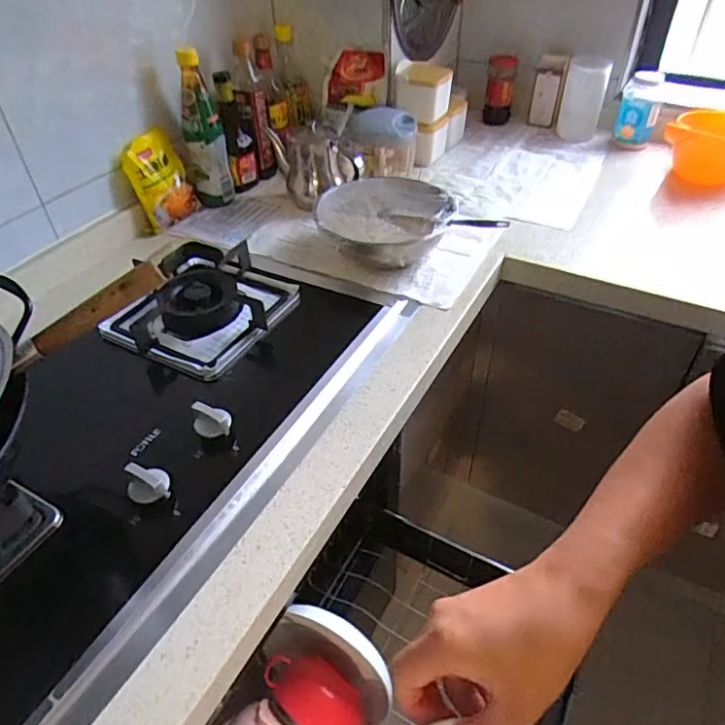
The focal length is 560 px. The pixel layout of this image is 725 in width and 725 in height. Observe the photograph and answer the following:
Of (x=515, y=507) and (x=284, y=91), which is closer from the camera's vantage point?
(x=284, y=91)

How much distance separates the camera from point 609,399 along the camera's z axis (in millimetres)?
1196

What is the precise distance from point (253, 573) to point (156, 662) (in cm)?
10.2

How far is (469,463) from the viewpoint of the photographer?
4.482 feet

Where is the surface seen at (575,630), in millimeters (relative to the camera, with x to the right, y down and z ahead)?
(111, 139, 291)

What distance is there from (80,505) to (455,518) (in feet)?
3.072

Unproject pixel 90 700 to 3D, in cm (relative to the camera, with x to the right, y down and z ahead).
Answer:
(-21.8, 27.1, 45.2)

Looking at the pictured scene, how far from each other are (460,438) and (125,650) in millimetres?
950

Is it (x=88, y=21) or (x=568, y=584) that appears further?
(x=88, y=21)

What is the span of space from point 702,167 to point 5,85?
44.15 inches

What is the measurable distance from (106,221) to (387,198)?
45.6cm

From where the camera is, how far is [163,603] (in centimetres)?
50.3

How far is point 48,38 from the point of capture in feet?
2.505

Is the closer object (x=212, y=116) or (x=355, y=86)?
(x=212, y=116)

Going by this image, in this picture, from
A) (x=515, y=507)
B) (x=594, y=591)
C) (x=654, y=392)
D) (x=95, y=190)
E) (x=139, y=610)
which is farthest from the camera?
(x=515, y=507)

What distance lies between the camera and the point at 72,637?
2.135 ft

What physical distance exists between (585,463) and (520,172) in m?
0.685

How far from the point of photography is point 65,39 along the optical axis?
783 millimetres

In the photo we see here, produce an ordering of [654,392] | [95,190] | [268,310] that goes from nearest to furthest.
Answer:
[268,310] < [95,190] < [654,392]

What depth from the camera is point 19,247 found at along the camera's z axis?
0.816 m

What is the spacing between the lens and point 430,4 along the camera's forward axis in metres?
1.012

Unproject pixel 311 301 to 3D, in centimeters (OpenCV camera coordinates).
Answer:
(-7.6, -9.1, 83.9)

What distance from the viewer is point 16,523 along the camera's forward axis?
535 mm
